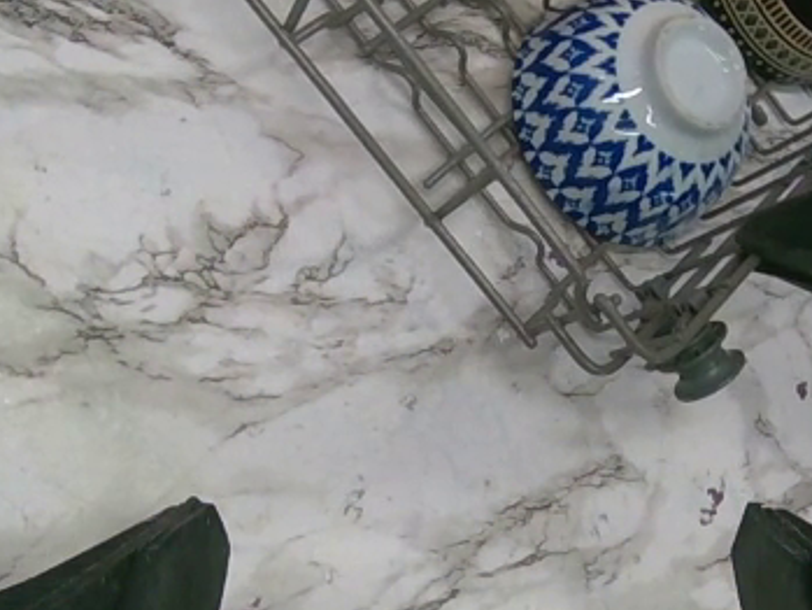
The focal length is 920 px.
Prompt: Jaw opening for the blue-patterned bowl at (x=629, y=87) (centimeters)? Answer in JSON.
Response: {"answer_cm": 9.9}

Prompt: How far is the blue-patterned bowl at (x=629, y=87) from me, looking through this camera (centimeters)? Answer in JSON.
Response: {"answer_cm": 36.3}

